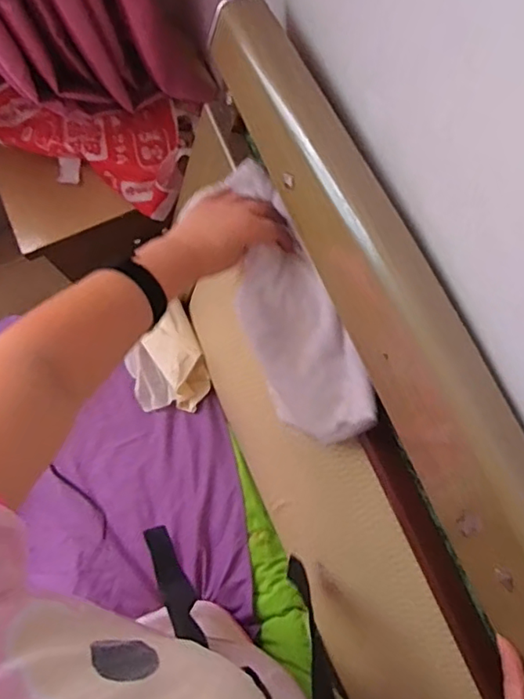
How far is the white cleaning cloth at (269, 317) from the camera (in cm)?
61.7
